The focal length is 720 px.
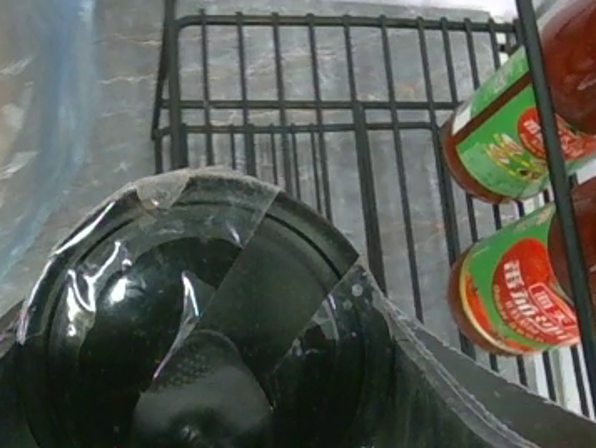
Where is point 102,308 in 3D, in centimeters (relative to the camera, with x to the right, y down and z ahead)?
(-3.1, 1.3, 11.0)

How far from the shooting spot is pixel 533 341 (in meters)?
0.285

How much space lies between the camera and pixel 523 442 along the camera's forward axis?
79 millimetres

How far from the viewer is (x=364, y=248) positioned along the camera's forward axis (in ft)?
1.555

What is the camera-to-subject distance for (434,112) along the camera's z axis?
51.1 cm

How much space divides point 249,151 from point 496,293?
0.228 m

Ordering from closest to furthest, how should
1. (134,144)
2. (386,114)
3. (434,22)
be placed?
(434,22), (134,144), (386,114)

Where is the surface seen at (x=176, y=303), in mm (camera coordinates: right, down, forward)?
(-19, 12, 111)

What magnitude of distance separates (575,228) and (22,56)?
18.1 cm

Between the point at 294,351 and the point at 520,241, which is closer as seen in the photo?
the point at 294,351

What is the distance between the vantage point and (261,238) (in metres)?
0.117

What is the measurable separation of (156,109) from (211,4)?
0.103m

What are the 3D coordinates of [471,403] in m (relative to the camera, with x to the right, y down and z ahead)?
(0.021, 0.022, 0.093)

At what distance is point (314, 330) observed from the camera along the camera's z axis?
11.5 cm

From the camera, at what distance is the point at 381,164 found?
19.45 inches

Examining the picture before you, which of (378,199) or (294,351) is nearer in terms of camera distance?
(294,351)

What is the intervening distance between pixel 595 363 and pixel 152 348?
15.6 centimetres

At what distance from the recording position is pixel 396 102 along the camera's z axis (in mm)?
506

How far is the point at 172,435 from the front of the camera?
0.108m

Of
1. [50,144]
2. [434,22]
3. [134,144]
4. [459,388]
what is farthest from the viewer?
[134,144]

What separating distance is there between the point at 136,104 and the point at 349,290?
38.1 cm

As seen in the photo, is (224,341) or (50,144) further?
(50,144)
